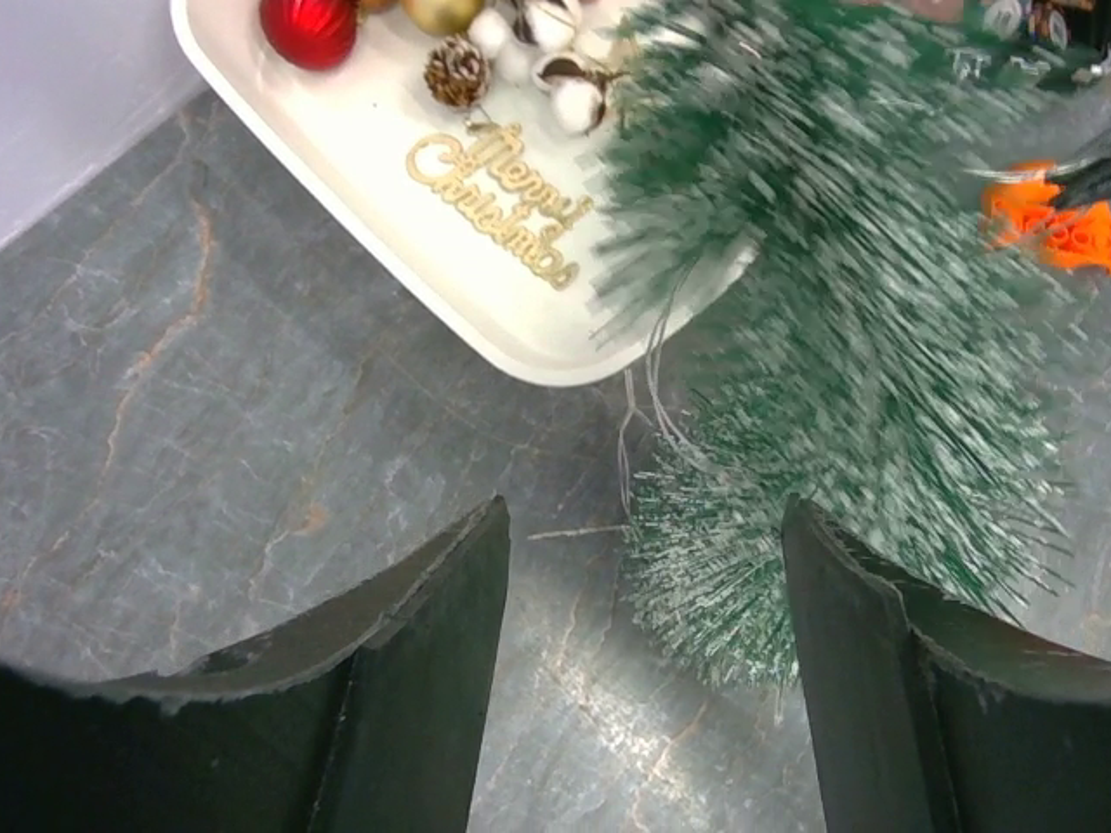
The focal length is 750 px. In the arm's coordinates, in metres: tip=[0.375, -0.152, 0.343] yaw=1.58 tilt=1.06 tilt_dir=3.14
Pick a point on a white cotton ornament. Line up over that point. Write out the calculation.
White cotton ornament: at (488, 33)
Going straight down, the gripper lands at: (637, 540)
Gap right in the image ≈ -0.096 m
Gap up in the image ≈ 0.317 m
Image right, in the arm's axes = (cos(yaw), sin(yaw)) = (cos(1.58), sin(1.58)) = (-0.009, 1.000)
Image up, in the arm's axes = (-sin(yaw), cos(yaw)) = (-1.000, -0.009)
Move = gap right * image right + gap up * image up = -0.096 * (-0.009, 1.000) + 0.317 * (-1.000, -0.009) = (-0.316, -0.099) m
Target = tip + move = (0.375, -0.152) + (-0.316, -0.099) = (0.059, -0.251) m
Length of the move = sqrt((-0.316)^2 + (-0.099)^2) = 0.331 m
Lined up before moving (within 0.02 m)? 0.331 >= 0.02, so no
